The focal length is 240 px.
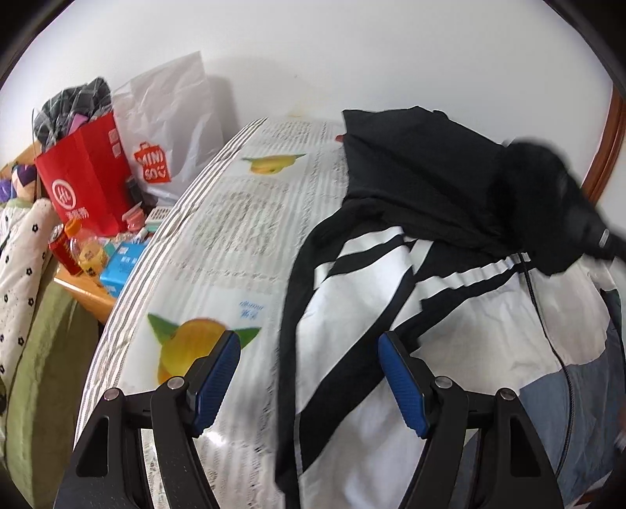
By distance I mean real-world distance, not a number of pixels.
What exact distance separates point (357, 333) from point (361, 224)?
0.103 meters

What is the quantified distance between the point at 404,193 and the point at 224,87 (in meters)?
0.424

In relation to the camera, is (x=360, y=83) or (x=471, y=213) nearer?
(x=471, y=213)

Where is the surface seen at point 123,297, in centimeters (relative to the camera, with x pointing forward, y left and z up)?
(15.8, 15.6, -2.3)

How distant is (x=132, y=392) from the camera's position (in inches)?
4.45

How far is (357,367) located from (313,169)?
0.784 ft

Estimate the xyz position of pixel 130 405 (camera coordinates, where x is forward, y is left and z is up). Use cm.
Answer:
(5.8, 6.4, -4.8)

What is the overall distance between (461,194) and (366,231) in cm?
15.7

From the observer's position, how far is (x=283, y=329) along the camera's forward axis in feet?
0.460

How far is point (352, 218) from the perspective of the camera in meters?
0.198

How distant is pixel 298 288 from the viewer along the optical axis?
0.520 feet

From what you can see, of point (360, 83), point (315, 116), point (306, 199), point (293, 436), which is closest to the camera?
point (293, 436)

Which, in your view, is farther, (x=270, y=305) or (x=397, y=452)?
(x=270, y=305)

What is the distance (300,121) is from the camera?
1.276 ft

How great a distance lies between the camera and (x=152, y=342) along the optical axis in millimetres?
137

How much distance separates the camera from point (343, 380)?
0.114 metres

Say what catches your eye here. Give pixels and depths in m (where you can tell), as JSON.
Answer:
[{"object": "white Miniso bag", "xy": [172, 129], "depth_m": 0.332}, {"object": "bedside table", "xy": [86, 294]}, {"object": "spotted pillow", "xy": [24, 259]}, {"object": "red paper bag", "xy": [86, 176]}, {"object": "newspaper-print sheet", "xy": [235, 219], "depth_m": 0.218}]

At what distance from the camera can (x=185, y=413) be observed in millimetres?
60
